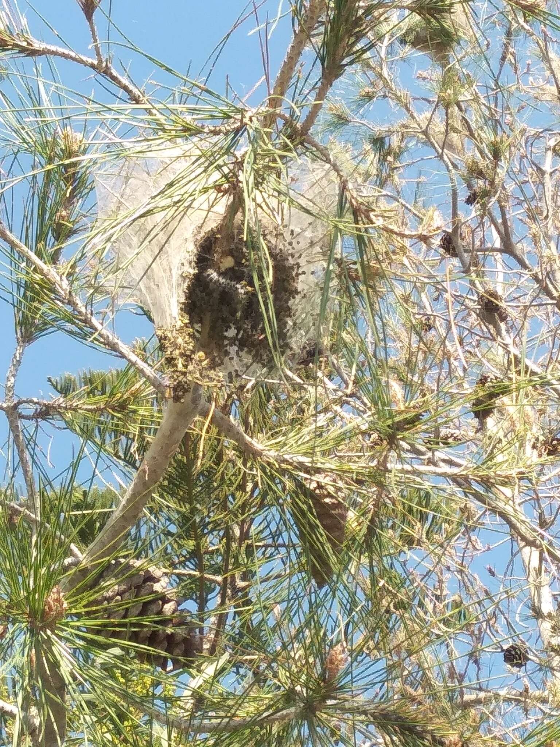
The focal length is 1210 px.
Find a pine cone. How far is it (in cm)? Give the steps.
Position in the image: (144, 613)
Edge pixels: (104, 569), (187, 660)
Apparent size = √((187 - 104)² + (660 - 569)²) = 123 px
Physical size ≈ 9.1 cm
Depth = focal length × physical size / apparent size = 1210 × 9.1 / 123 = 89.5 cm
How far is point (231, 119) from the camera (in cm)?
69.3
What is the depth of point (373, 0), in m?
0.708
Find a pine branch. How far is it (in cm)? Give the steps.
Position in the image: (140, 484)
Edge pixels: (67, 592), (200, 388)
Apparent size = √((200 - 67)² + (592 - 388)²) = 244 px
Physical size ≈ 15.7 cm
Depth = focal length × physical size / apparent size = 1210 × 15.7 / 244 = 77.9 cm
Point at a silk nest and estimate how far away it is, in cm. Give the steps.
Position in the image: (218, 257)
Edge pixels: (101, 167), (323, 337)
Apparent size = √((323 - 101)² + (337 - 167)²) = 280 px
Physical size ≈ 18.1 cm
Depth = focal length × physical size / apparent size = 1210 × 18.1 / 280 = 78.2 cm
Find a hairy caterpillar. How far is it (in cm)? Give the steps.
Position in the image: (226, 282)
Edge pixels: (204, 272), (249, 292)
Apparent size = √((249 - 204)² + (292 - 272)²) = 49 px
Physical size ≈ 3.1 cm
Depth = focal length × physical size / apparent size = 1210 × 3.1 / 49 = 76.6 cm
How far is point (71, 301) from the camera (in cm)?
82.0
